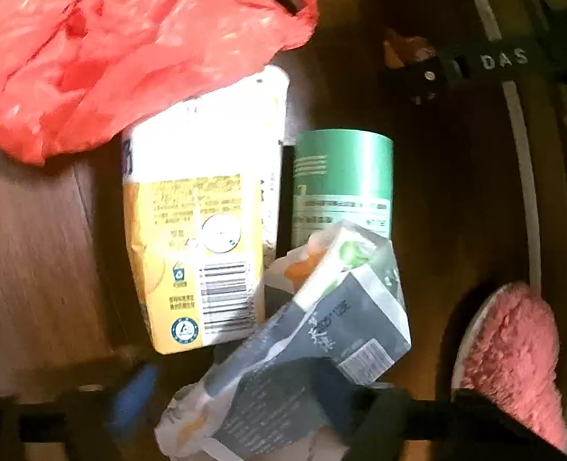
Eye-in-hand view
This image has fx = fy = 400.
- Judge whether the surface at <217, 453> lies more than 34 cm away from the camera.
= no
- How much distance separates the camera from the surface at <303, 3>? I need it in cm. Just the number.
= 18.9
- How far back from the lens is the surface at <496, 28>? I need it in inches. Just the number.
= 11.9
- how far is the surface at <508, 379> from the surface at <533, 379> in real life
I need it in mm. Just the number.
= 26
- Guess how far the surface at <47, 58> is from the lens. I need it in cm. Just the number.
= 11.7
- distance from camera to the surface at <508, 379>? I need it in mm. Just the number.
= 231
